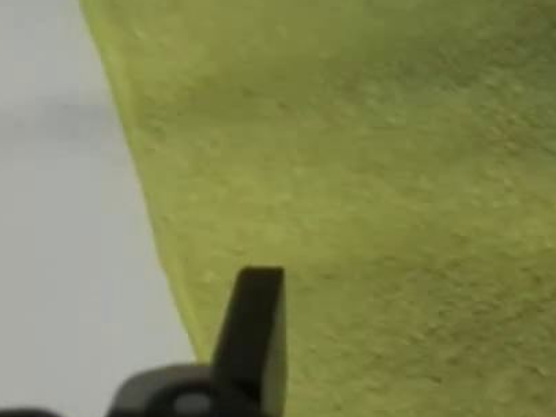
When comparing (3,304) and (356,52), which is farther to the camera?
(3,304)

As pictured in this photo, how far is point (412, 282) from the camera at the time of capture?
23.6 cm

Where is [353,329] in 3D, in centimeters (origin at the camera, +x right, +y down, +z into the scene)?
(1.9, 2.9, 24.2)

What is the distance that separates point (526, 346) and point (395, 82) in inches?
2.80

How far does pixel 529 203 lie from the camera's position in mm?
225

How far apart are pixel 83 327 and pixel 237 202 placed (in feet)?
0.177

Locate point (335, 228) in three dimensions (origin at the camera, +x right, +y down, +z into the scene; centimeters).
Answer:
(1.4, 0.5, 23.5)

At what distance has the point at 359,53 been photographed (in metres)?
0.221

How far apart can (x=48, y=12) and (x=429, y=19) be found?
0.288 feet

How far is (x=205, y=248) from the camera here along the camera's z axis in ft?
0.796

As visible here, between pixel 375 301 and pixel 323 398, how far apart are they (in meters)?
0.029

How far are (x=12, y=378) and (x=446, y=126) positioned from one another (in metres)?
0.130

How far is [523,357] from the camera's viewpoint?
0.776 feet

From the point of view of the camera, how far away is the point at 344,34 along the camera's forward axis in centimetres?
22.1

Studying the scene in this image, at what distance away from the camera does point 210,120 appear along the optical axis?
0.232 m

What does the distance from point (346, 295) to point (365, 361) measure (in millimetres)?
18

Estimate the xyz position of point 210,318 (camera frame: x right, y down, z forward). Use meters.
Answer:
(-0.016, 0.027, 0.248)

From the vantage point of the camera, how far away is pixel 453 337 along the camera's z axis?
0.238m

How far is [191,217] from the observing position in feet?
0.790
